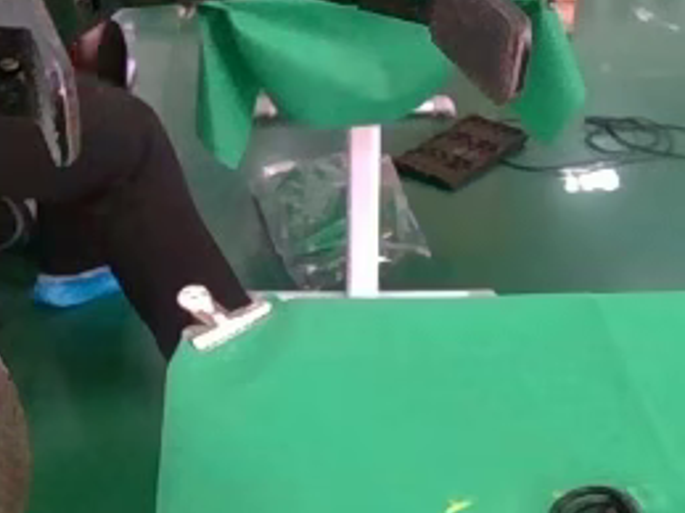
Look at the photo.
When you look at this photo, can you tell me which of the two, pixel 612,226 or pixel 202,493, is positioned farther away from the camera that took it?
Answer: Pixel 612,226 is the more distant one.
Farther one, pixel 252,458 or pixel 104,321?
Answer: That would be pixel 104,321.
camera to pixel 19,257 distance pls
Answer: The depth is 2.31 meters.
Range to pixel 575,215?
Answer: About 2.45 meters from the camera.
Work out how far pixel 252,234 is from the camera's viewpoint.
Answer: Maybe 2.40 meters.
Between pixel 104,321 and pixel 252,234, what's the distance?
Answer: Best guess: 0.39 meters.
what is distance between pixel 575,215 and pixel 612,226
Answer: About 0.08 meters.
